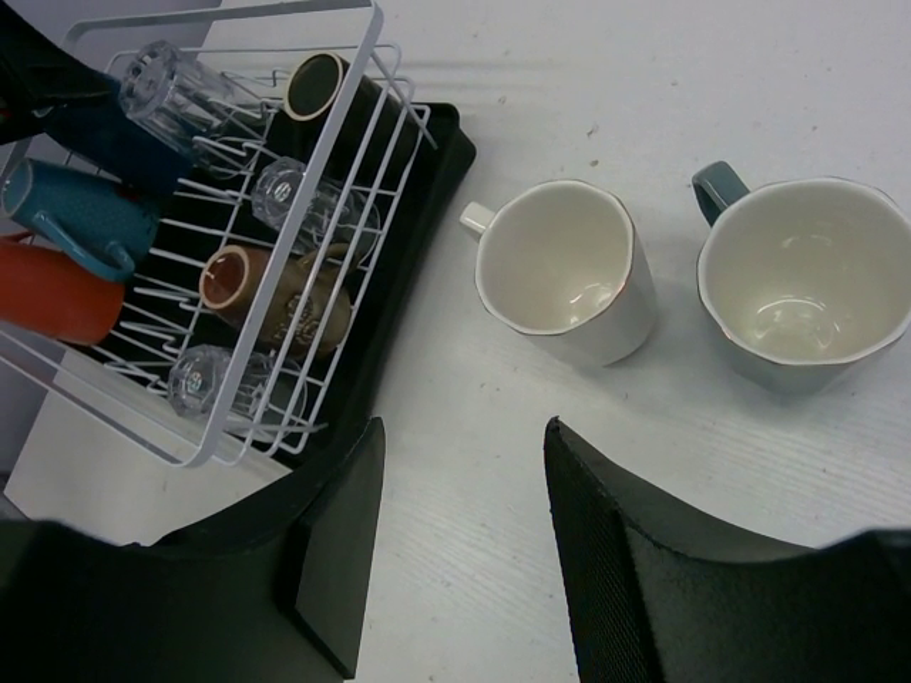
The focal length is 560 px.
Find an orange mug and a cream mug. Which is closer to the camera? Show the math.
Orange mug: at (51, 298), depth ≈ 49.0 cm
Cream mug: at (561, 273), depth ≈ 35.1 cm
Comparison: 35.1 < 49.0
Closer: cream mug
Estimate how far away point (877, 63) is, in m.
0.33
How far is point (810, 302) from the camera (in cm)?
31.5
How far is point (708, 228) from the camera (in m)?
0.35
